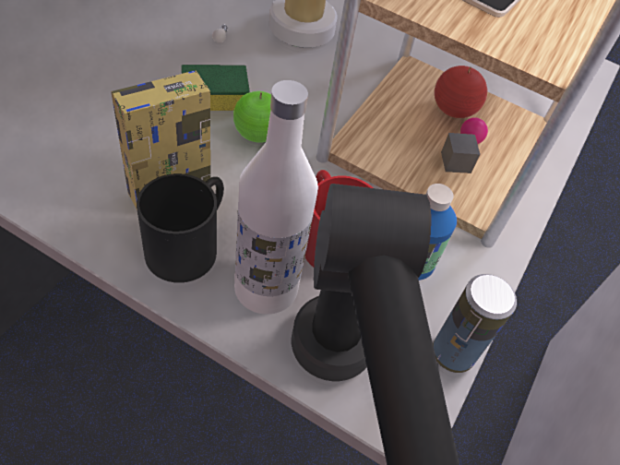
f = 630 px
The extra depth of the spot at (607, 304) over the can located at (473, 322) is 72.9 cm.
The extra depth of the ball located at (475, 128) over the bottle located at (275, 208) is 31.2 cm.
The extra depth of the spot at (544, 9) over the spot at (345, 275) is 17.6 cm.
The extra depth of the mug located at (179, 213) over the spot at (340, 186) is 26.3 cm.
